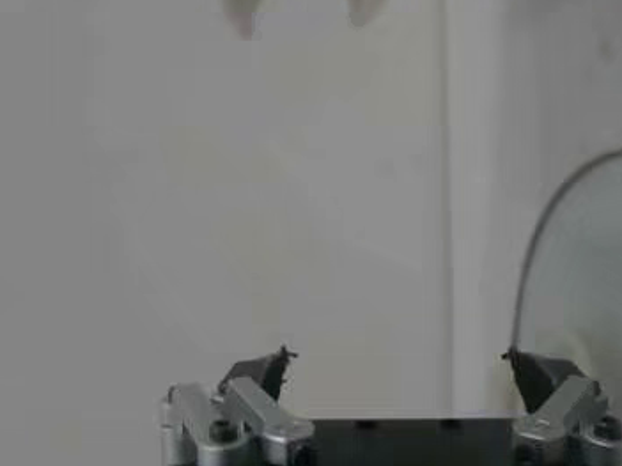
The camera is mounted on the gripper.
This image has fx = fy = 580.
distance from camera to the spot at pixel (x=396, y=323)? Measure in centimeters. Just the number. 61.4
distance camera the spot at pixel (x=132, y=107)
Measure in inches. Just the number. 23.0
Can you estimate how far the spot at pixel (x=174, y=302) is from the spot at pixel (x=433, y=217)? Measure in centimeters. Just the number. 27.7
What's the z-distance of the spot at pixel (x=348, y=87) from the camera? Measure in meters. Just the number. 0.600
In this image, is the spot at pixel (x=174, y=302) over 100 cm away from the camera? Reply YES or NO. NO.
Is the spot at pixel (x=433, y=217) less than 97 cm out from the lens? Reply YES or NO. YES.
